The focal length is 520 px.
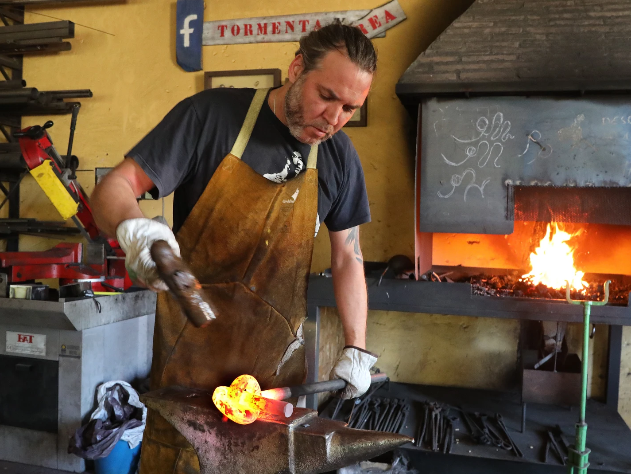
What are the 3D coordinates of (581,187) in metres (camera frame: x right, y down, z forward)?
(1.45, -0.27, 2.79)

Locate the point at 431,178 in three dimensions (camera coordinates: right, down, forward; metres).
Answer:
(0.65, -0.32, 2.88)

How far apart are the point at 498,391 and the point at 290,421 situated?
2811 millimetres

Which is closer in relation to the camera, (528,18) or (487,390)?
(528,18)

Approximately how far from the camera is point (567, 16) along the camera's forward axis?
9.24 ft

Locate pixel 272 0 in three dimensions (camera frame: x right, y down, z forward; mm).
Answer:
(-303, -1695, 3721)

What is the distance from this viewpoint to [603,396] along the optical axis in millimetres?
3444

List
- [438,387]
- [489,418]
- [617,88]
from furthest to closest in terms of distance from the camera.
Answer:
[438,387] > [489,418] > [617,88]

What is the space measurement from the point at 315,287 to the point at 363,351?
3.35 feet

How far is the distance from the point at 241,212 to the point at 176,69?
270cm

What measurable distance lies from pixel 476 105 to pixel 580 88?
0.51 m

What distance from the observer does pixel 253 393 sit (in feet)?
4.12

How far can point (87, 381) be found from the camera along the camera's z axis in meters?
2.93

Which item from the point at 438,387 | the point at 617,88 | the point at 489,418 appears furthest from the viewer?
the point at 438,387

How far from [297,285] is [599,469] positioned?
6.61 ft

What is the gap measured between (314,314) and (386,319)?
1.07m

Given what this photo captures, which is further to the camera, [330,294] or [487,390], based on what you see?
[487,390]

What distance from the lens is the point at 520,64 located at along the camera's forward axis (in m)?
2.75

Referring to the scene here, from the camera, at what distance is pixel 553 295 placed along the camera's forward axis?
2622mm

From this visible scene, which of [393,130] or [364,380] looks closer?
[364,380]

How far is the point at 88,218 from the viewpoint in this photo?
324cm

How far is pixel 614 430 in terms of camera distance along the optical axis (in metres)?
2.98

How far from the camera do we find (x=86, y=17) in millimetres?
4091
